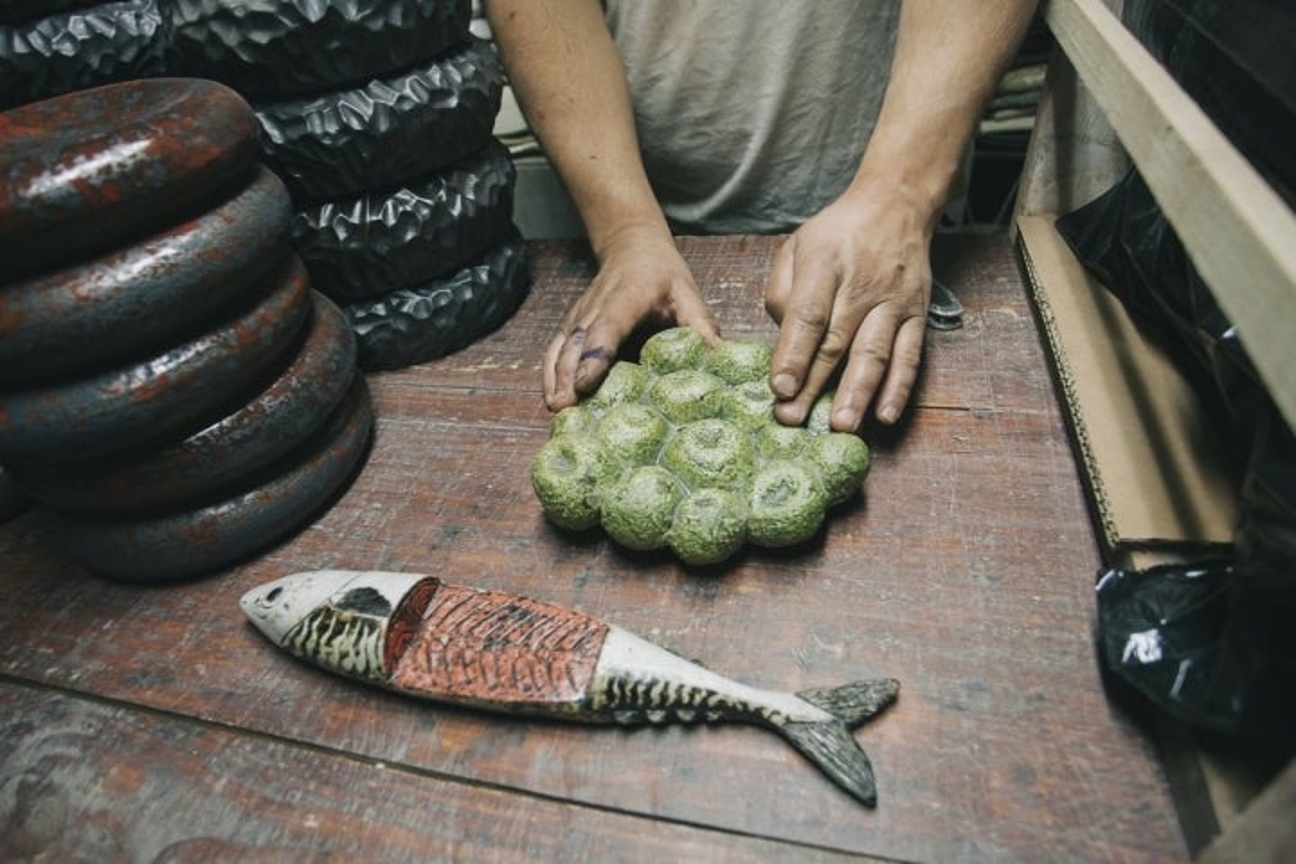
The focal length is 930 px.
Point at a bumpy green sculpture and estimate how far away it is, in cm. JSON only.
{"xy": [693, 454], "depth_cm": 53.6}
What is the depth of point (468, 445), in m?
0.640
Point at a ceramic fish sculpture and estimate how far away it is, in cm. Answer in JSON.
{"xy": [544, 663], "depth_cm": 46.0}
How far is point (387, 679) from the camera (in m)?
0.473
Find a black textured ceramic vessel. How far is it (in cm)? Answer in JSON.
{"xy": [386, 126], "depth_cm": 61.0}
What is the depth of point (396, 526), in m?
0.582
